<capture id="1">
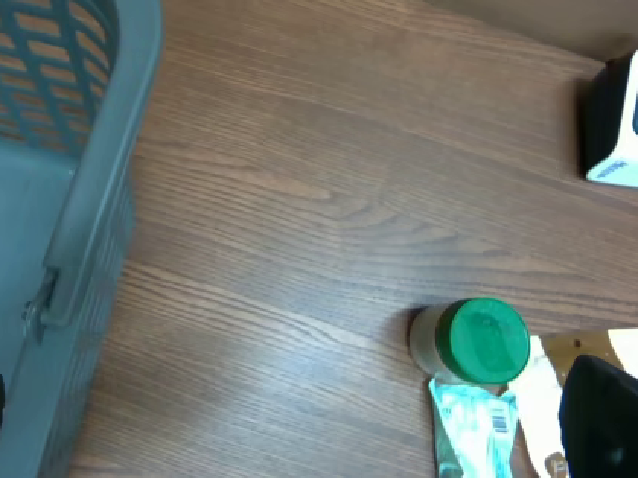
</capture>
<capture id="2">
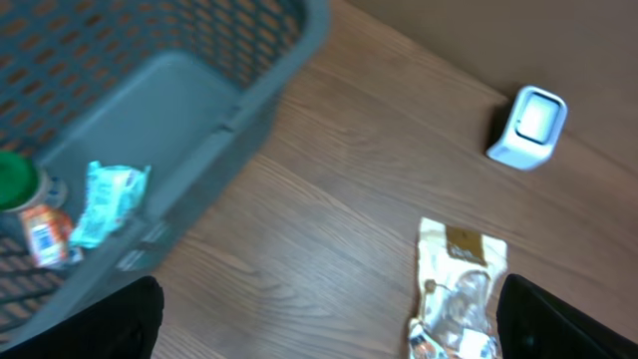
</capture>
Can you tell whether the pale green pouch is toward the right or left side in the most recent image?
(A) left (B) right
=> A
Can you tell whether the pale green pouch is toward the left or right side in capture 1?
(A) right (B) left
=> A
